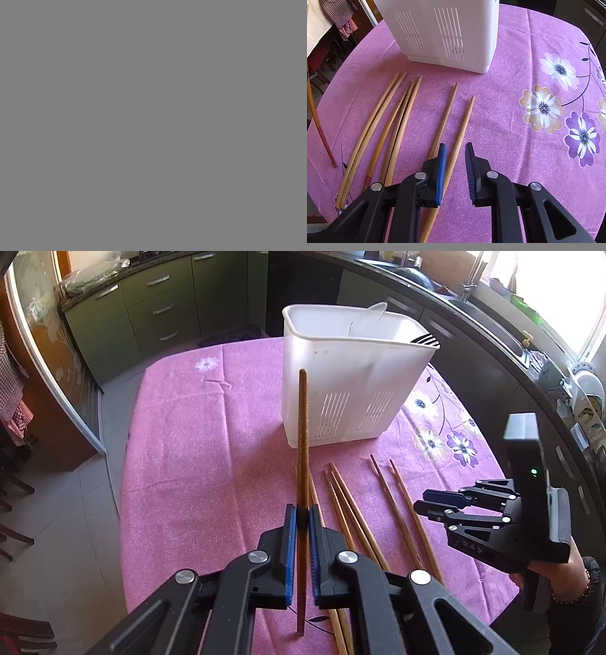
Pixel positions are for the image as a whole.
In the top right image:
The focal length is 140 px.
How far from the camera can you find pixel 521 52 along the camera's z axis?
18.9cm

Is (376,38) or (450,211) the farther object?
(376,38)

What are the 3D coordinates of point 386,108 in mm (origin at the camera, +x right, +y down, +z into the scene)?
(-99, -17, 184)

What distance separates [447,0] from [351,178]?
0.239 metres

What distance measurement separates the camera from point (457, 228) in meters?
0.118

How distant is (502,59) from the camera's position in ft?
0.618

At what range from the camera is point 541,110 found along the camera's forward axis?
0.151 m

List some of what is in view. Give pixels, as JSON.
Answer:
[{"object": "checked apron", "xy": [336, 0]}]

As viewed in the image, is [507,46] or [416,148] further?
[507,46]

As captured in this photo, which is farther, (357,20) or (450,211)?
(357,20)

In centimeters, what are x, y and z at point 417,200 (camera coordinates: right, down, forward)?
(-2.0, 4.2, 6.6)

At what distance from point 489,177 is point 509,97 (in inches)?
4.54

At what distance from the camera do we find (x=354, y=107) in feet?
0.641

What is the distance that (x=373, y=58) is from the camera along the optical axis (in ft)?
0.783

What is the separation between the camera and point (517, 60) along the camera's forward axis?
0.603 feet

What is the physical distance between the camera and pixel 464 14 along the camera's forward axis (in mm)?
102

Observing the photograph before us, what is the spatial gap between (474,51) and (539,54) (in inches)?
4.90

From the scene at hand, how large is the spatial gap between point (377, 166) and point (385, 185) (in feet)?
0.087
